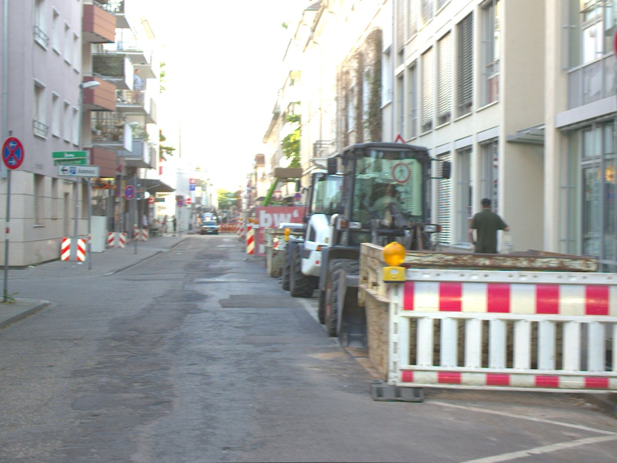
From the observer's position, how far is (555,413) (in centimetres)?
1038

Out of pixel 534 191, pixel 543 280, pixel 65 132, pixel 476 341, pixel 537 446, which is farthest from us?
pixel 65 132

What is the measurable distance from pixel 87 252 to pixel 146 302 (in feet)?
75.9

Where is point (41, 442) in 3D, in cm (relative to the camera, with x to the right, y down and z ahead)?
(-177, 138, 874)

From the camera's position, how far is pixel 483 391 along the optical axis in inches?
450

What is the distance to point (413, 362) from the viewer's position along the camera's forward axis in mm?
11093

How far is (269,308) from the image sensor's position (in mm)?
21706

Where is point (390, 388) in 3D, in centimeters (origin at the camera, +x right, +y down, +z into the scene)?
(69, 130, 1106)

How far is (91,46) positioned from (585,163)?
3082 centimetres

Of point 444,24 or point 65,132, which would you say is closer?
point 444,24

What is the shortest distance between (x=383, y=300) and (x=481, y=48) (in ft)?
65.8

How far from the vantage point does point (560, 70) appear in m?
27.7

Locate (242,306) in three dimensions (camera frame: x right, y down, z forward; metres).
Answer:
(-1.10, 1.24, 21.97)

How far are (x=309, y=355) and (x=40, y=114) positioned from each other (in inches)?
984

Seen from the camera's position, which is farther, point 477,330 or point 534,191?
point 534,191

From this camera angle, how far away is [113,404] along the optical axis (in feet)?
34.1

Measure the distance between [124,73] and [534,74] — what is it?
31.3 meters

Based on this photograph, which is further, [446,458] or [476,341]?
[476,341]

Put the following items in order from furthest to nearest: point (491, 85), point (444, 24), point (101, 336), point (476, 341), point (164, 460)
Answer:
1. point (444, 24)
2. point (491, 85)
3. point (101, 336)
4. point (476, 341)
5. point (164, 460)

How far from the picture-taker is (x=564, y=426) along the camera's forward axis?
385 inches

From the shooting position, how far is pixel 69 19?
44.8 m

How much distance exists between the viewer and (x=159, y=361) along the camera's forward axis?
45.2 feet

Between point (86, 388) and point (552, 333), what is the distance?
4.11 m
